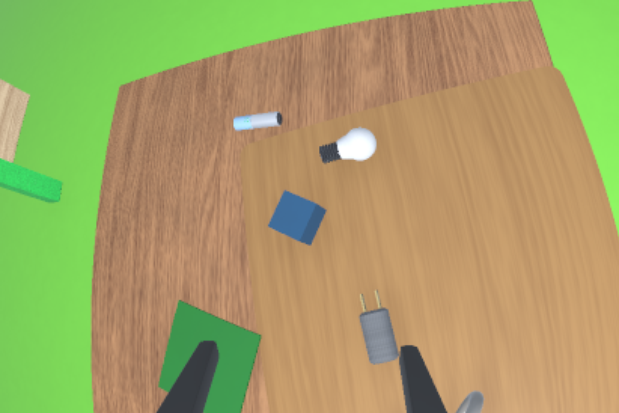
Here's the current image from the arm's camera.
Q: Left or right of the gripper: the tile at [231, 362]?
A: left
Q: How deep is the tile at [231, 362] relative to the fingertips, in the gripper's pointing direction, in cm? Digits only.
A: 15.3
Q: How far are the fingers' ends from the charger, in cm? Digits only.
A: 18.3
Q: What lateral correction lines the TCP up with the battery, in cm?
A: left by 6.9
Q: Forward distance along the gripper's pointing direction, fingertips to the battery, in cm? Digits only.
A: 28.9
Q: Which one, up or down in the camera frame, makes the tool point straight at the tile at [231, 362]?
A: down
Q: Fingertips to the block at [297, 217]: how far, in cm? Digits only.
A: 20.9
